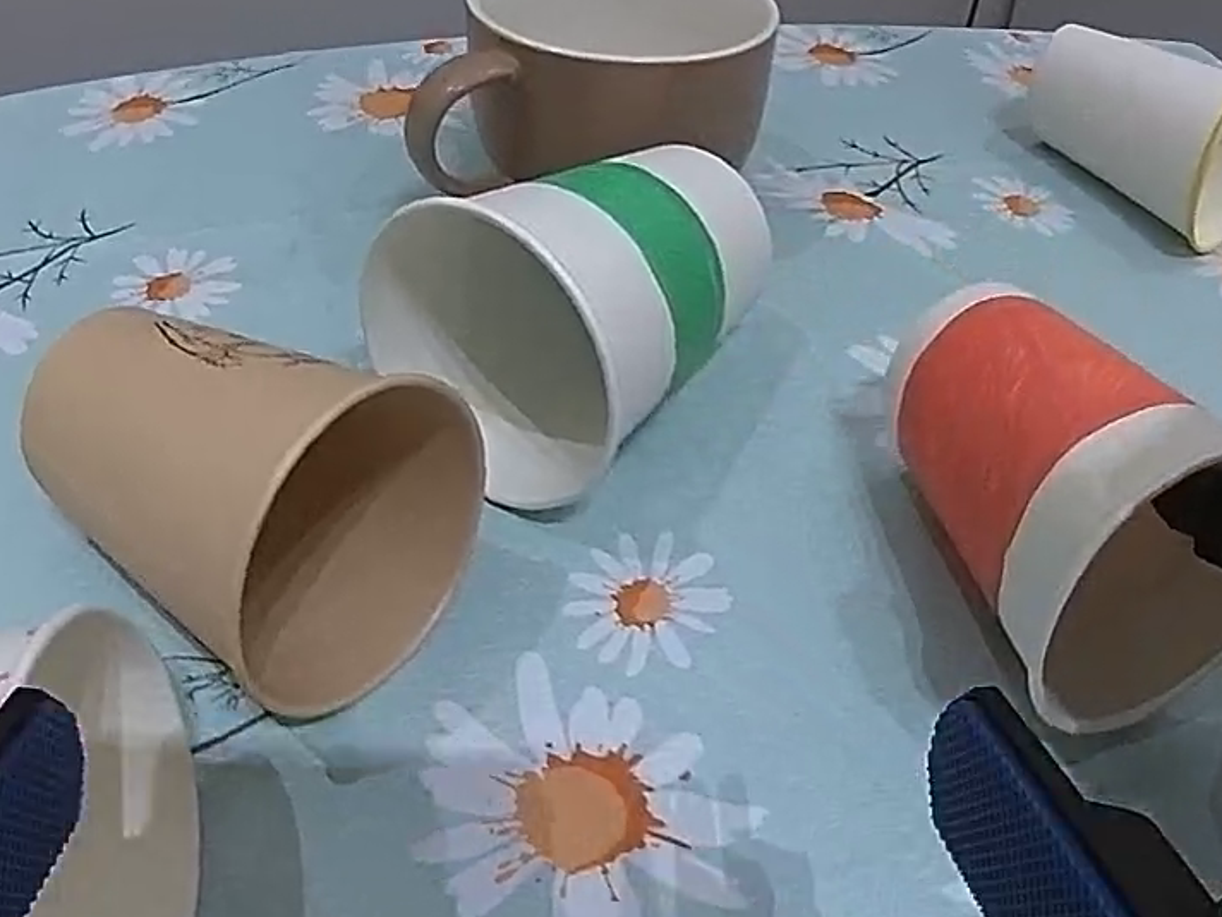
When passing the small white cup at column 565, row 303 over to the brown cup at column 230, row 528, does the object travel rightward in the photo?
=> no
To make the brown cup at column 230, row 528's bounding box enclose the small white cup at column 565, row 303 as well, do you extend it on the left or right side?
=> right
